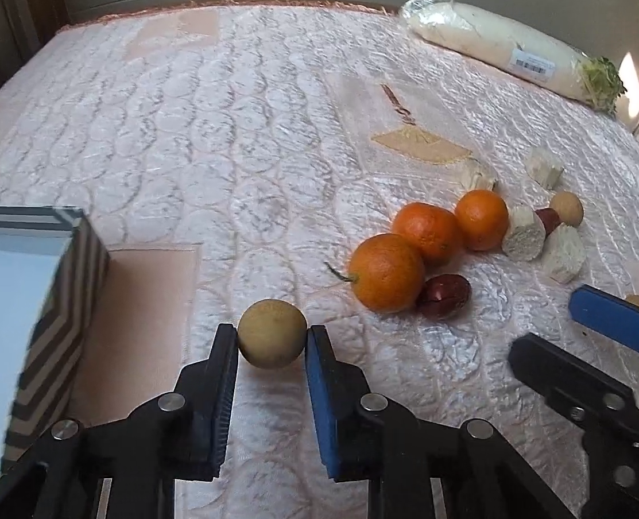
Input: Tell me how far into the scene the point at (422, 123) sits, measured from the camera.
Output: approx. 25.0 cm
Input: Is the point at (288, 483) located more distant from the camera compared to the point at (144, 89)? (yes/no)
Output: no
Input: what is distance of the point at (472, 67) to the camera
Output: approx. 33.5 cm
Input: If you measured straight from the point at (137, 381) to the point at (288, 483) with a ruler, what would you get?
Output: approx. 7.1 cm
